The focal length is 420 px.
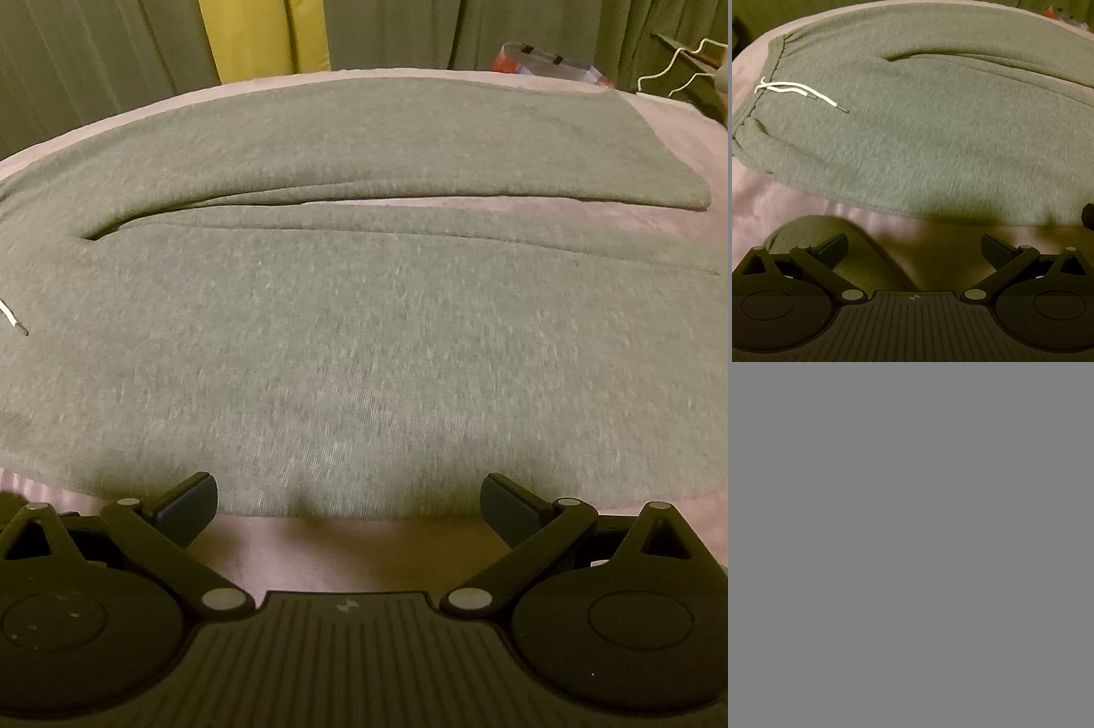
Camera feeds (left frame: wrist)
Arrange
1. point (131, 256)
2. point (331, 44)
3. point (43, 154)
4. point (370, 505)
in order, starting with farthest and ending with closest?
point (331, 44)
point (43, 154)
point (131, 256)
point (370, 505)

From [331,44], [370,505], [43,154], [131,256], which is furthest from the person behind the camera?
[331,44]

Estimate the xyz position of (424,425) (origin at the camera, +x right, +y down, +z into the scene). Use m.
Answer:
(0.037, 0.039, 0.257)

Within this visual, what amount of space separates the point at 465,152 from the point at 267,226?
0.205 m

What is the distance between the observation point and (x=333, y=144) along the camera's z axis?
365mm

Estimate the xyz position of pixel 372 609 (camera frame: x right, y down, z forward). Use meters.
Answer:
(0.002, 0.036, 0.054)

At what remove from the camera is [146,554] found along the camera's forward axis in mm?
64

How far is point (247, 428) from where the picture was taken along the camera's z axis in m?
0.263

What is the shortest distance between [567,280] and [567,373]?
83 mm

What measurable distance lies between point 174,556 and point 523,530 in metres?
0.085

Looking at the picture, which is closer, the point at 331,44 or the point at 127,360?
the point at 127,360

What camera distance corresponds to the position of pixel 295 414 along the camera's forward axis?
0.868ft

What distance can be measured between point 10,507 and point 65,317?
6.82 inches

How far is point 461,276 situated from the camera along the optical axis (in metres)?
0.303

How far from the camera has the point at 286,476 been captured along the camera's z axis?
0.249 metres

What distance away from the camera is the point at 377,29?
3.163 feet

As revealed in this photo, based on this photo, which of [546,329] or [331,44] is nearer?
[546,329]

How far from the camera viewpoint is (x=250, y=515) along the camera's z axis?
24.0 centimetres

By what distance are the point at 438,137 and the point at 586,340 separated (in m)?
0.250

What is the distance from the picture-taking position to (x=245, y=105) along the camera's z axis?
1.354ft

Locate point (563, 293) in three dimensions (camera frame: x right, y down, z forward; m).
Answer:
(0.155, -0.055, 0.293)

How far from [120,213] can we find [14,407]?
8.05 inches

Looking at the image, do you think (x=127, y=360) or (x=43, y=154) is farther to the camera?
(x=43, y=154)
